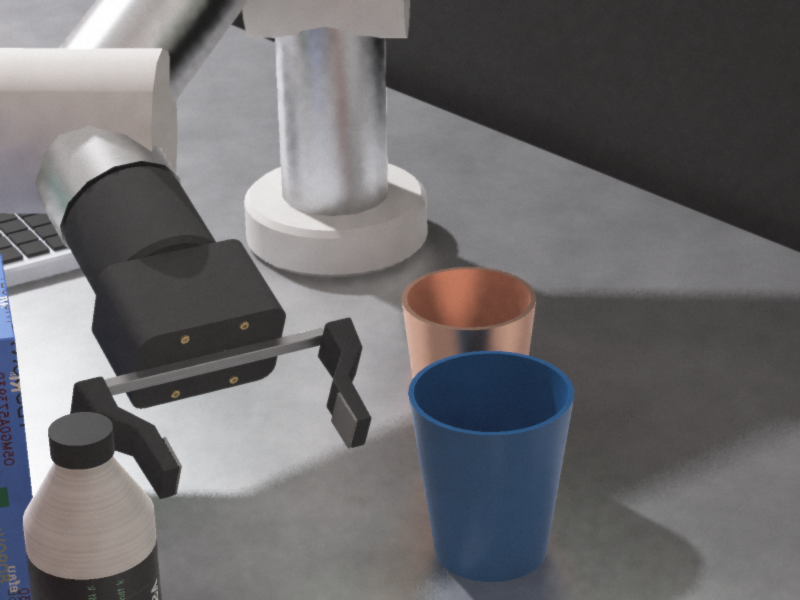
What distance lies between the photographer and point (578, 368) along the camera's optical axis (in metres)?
1.40

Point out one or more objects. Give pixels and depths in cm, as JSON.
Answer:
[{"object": "cup", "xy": [491, 471], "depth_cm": 115.6}]

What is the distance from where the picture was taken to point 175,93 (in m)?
1.31

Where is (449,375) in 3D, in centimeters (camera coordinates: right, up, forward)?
(2.7, -4.1, 121.3)

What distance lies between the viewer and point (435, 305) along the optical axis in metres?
1.29

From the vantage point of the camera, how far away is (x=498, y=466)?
115.4 cm

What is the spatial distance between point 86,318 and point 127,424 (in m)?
0.35

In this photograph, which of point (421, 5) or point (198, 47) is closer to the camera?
point (198, 47)

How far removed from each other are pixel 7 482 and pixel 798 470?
0.45 meters

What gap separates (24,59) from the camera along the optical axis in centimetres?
126.4

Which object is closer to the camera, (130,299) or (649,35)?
(130,299)

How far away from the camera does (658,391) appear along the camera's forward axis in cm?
137.3

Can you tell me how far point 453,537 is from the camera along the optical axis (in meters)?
1.19

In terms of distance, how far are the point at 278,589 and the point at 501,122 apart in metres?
0.64

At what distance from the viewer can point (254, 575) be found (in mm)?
1209

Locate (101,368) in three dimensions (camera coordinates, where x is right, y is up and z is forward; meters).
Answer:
(-0.187, -0.043, 1.409)

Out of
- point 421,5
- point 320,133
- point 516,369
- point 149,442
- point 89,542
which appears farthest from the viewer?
point 421,5

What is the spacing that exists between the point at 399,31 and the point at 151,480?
440 millimetres
